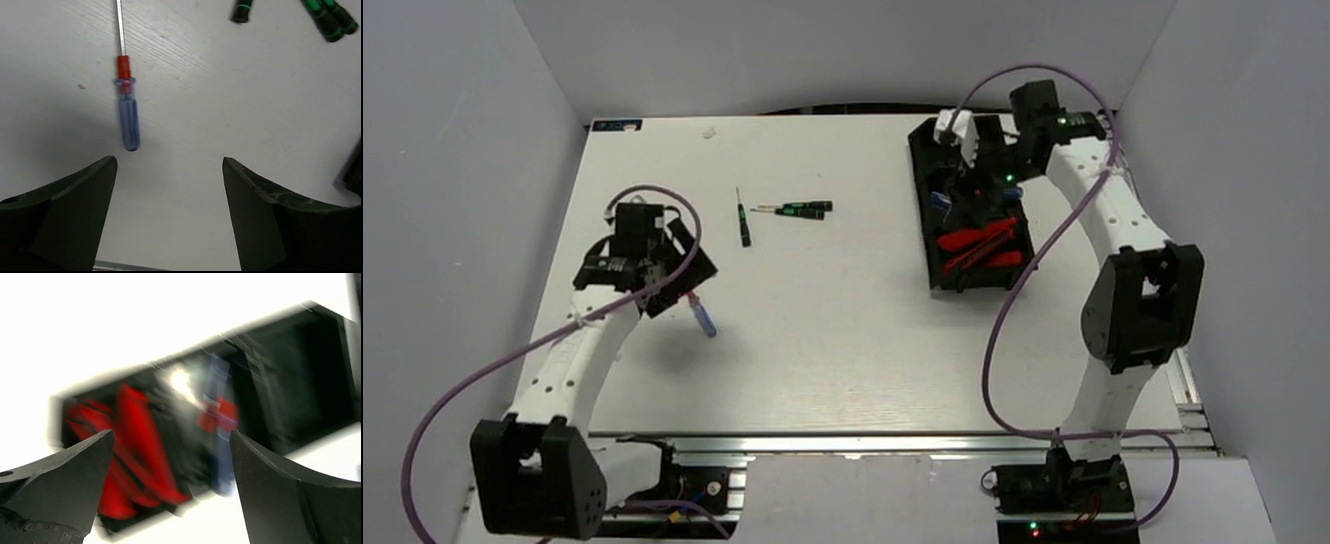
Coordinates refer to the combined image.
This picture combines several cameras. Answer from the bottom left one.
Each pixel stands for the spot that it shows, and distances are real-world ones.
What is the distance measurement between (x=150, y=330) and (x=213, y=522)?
0.313 meters

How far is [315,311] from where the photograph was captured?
280 mm

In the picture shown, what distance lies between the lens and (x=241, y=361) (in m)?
0.262

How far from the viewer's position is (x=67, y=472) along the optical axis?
90mm

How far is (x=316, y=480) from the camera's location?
0.069m

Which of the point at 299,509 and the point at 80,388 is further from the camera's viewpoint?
the point at 80,388

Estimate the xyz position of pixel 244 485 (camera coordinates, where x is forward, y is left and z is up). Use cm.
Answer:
(12.0, -3.4, -4.0)

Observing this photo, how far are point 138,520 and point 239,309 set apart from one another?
308 millimetres

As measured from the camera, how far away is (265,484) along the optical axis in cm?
9.1

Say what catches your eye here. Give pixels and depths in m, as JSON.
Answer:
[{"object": "knives", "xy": [130, 448], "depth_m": 0.258}, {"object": "blue-and-red screwdriver", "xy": [220, 426], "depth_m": 0.282}]

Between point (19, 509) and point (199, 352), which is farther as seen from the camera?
point (199, 352)

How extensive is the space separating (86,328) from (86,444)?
22.5 centimetres

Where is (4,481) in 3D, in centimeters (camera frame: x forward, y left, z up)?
(6.2, 5.0, -2.0)

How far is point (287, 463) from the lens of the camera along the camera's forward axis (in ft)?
0.299

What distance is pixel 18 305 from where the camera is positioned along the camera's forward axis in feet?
0.883

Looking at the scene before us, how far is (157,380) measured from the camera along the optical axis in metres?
0.247

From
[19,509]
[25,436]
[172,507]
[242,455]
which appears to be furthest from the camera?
[25,436]
